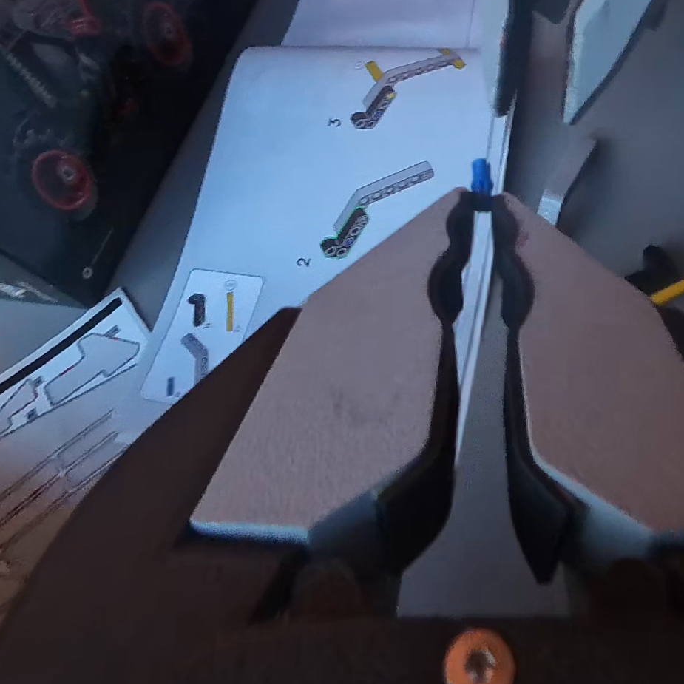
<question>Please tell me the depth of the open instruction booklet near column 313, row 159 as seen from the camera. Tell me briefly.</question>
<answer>25.2 centimeters.</answer>
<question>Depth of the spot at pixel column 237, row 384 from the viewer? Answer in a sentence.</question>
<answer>I'd say 8.9 centimeters.</answer>
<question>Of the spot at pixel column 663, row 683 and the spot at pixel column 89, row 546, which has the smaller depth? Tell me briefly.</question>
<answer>The spot at pixel column 663, row 683, it seems.</answer>
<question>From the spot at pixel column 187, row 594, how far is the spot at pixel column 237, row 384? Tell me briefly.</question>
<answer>About 2.8 centimeters, straight-line.</answer>
